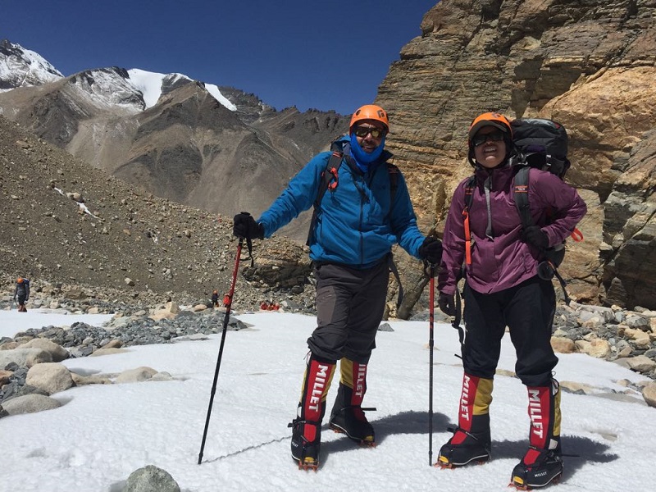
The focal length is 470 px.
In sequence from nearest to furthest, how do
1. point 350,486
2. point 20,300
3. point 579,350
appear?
point 350,486, point 579,350, point 20,300

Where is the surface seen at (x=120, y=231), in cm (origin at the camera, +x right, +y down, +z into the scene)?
(-1197, -83, 2733)

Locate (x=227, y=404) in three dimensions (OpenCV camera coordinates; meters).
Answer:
(-0.82, 1.30, 3.89)

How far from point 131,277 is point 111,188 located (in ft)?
29.3

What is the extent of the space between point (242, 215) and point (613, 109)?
56.0 ft

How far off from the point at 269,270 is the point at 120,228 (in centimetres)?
898

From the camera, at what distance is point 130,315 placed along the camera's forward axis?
1251 centimetres

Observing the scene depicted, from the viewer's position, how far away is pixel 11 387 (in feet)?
12.9

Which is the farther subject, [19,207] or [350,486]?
[19,207]

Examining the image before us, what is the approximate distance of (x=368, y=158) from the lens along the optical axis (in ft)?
11.1

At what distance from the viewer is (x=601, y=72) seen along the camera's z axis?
57.4 feet

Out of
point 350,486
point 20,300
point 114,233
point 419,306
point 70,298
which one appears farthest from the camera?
point 114,233

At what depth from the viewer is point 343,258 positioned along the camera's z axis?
10.9 ft

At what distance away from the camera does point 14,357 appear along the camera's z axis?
190 inches

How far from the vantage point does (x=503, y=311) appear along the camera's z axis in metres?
3.09

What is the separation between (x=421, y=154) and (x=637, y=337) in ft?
50.1

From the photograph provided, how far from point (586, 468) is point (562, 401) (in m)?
1.77

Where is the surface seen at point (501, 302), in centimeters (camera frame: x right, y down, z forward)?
(112, 37, 307)

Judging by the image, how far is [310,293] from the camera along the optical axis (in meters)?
28.9

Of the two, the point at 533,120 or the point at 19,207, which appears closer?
the point at 533,120

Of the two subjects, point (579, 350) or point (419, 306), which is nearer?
point (579, 350)

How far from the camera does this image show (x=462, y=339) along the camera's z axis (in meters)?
3.29

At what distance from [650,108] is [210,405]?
1744cm
